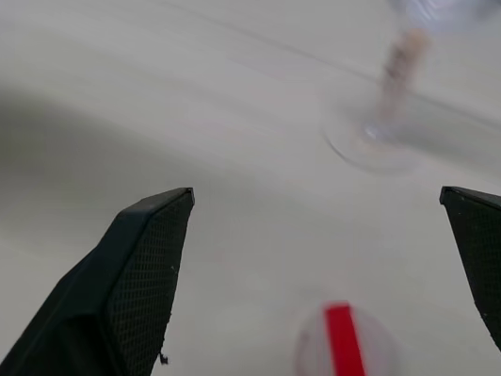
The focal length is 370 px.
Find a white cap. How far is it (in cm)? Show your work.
Location: (346, 358)
Edges: (298, 346), (393, 346)
Apparent size = 393 - 298 = 95 px
True size ~ 4.0 cm
Distance from the camera = focal length * true size / apparent size = 370 * 4.0 / 95 = 15.6 cm
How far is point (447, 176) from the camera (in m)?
0.252
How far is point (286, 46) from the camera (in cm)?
33.9
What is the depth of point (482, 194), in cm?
9.1
